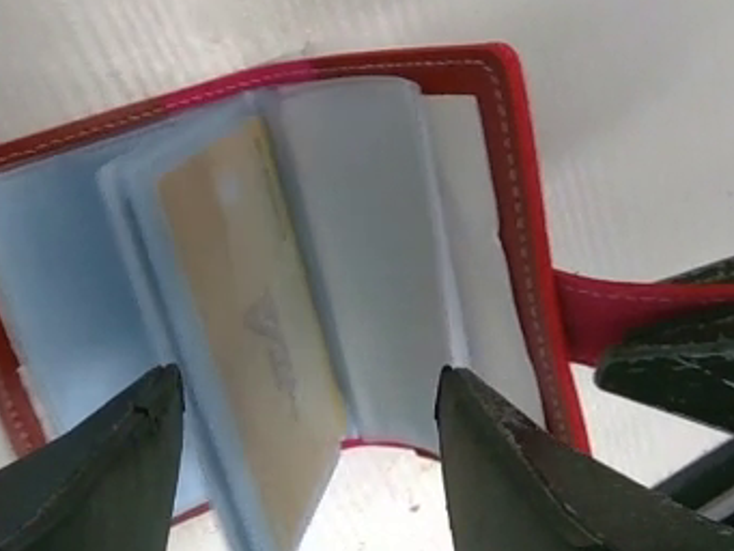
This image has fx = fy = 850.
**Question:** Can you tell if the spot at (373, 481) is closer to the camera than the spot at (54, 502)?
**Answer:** nope

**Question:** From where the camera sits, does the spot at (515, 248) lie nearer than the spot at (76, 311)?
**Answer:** yep

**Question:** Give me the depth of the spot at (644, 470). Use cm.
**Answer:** about 28 centimetres

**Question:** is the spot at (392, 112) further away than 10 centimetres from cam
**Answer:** yep

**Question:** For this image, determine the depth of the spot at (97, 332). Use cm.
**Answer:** about 19 centimetres

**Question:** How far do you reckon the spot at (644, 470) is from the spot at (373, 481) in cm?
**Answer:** about 10 centimetres

